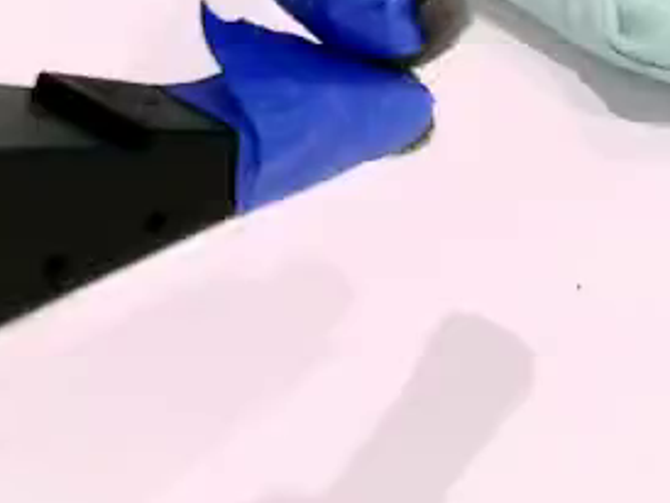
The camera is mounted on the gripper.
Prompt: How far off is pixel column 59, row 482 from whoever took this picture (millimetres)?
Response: 188

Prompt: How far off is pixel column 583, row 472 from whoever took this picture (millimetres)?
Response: 148

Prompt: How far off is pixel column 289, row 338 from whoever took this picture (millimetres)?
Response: 187

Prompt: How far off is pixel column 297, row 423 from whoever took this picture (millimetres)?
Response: 175

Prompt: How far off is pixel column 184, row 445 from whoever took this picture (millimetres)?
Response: 182

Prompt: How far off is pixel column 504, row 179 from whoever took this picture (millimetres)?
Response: 189

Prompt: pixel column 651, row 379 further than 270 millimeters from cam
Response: No

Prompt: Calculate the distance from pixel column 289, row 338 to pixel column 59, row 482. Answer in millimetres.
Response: 41

